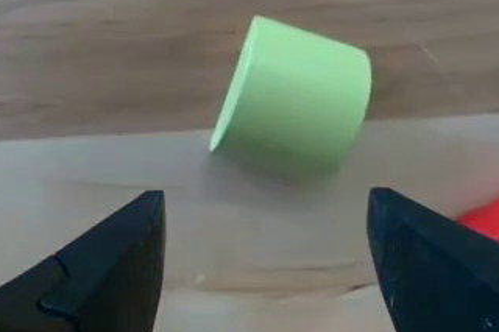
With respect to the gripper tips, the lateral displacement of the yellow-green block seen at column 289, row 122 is 0.2 inches right.
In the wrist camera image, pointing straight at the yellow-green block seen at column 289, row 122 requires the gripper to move up.
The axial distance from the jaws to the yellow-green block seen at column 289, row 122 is 0.6 inches.
